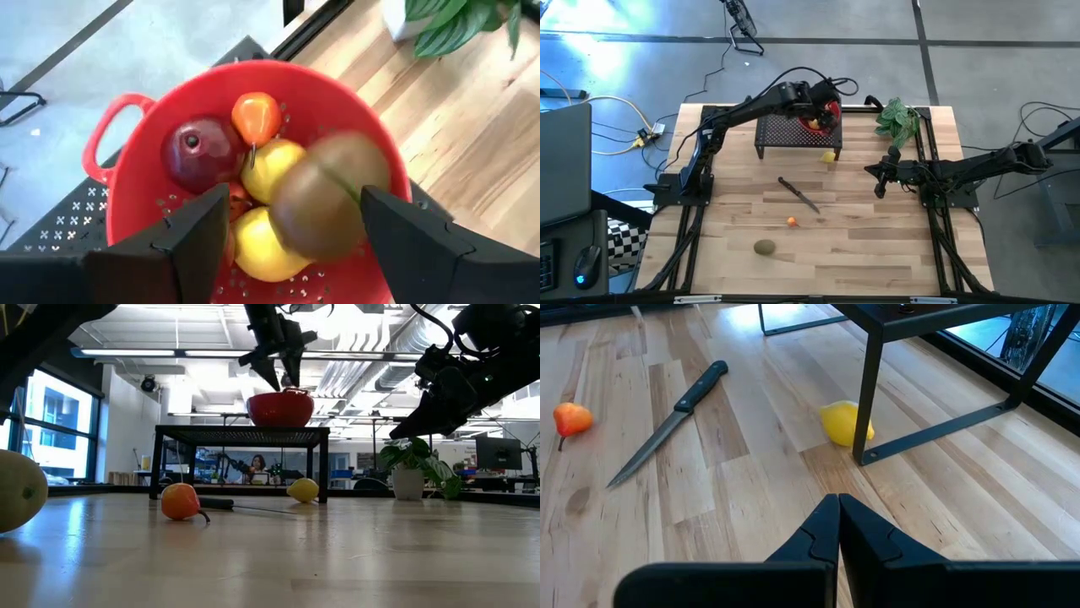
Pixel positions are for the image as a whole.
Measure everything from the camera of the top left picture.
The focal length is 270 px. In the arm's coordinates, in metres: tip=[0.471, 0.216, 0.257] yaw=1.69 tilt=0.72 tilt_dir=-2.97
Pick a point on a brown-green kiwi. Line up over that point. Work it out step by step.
Brown-green kiwi: pixel (328, 207)
Spot straight below the gripper: (295, 212)
Gap right in the image ≈ 0.015 m
Gap up in the image ≈ 0.002 m
Image right, in the arm's axes = (cos(yaw), sin(yaw)) = (cos(1.69), sin(1.69)) = (-0.119, 0.993)
Image up, in the arm's axes = (-sin(yaw), cos(yaw)) = (-0.993, -0.119)
Move = gap right × image right + gap up × image up = 0.015 × (-0.119, 0.993) + 0.002 × (-0.993, -0.119) = (-0.004, 0.015) m
New position = tip + move = (0.471, 0.216) + (-0.004, 0.015) = (0.467, 0.231) m
Distance to move = √((-0.004)² + 0.015²) = 0.016 m
Lined up already (within 0.02 m)? 0.016 < 0.02, so yes
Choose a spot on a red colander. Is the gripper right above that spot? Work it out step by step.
Red colander: pixel (126, 182)
Spot straight below the gripper: (295, 212)
Gap right in the image ≈ -0.092 m
Gap up in the image ≈ 0.019 m
Image right, in the arm's axes = (cos(yaw), sin(yaw)) = (cos(1.69), sin(1.69)) = (-0.119, 0.993)
Image up, in the arm's axes = (-sin(yaw), cos(yaw)) = (-0.993, -0.119)
Move = gap right × image right + gap up × image up = -0.092 × (-0.119, 0.993) + 0.019 × (-0.993, -0.119) = (-0.008, -0.094) m
New position = tip + move = (0.471, 0.216) + (-0.008, -0.094) = (0.463, 0.122) m
Distance to move = √((-0.008)² + (-0.094)²) = 0.094 m
Lined up (within 0.02 m)? 0.094 ≥ 0.02, so no
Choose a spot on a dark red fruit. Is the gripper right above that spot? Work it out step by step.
Dark red fruit: pixel (201, 152)
Spot straight below the gripper: (295, 212)
Gap right in the image ≈ -0.049 m
Gap up in the image ≈ 0.032 m
Image right, in the arm's axes = (cos(yaw), sin(yaw)) = (cos(1.69), sin(1.69)) = (-0.119, 0.993)
Image up, in the arm's axes = (-sin(yaw), cos(yaw)) = (-0.993, -0.119)
Move = gap right × image right + gap up × image up = -0.049 × (-0.119, 0.993) + 0.032 × (-0.993, -0.119) = (-0.026, -0.052) m
New position = tip + move = (0.471, 0.216) + (-0.026, -0.052) = (0.445, 0.164) m
Distance to move = √((-0.026)² + (-0.052)²) = 0.058 m
Lined up (within 0.02 m)? 0.058 ≥ 0.02, so no
